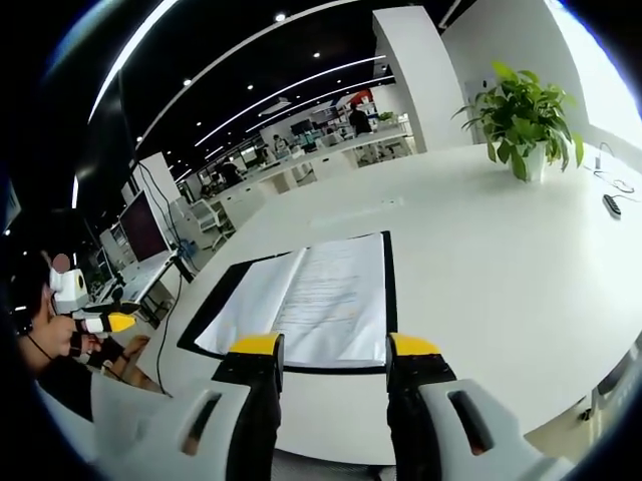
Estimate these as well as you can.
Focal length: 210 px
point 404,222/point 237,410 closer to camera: Point 237,410.
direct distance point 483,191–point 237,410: 0.639 metres.
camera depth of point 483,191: 0.456 metres.
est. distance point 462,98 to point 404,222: 2.773 metres.
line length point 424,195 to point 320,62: 5.018 metres.
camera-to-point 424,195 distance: 0.553 metres.
